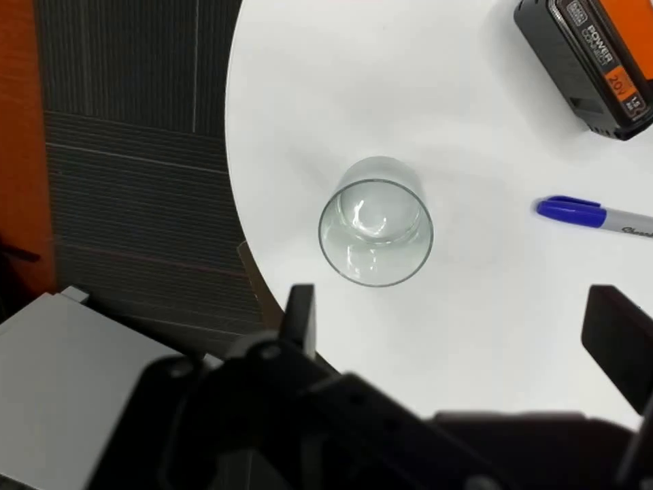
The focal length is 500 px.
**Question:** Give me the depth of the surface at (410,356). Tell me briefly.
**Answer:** 1.6 feet from the camera.

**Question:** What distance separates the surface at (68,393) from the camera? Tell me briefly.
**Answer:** About 3.4 feet.

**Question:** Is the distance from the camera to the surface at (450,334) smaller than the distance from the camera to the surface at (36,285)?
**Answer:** yes

